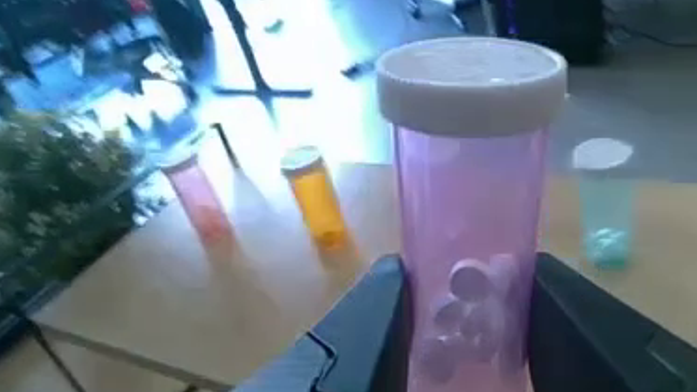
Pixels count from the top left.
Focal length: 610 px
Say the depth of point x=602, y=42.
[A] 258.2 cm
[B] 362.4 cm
A
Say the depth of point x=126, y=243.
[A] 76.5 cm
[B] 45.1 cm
B
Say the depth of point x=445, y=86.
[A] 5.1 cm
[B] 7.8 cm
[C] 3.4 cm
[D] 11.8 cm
B
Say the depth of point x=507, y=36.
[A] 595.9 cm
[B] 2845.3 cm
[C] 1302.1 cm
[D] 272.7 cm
D
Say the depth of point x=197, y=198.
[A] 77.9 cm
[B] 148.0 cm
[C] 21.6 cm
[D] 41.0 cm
D
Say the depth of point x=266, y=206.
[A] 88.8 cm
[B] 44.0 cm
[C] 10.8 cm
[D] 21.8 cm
B
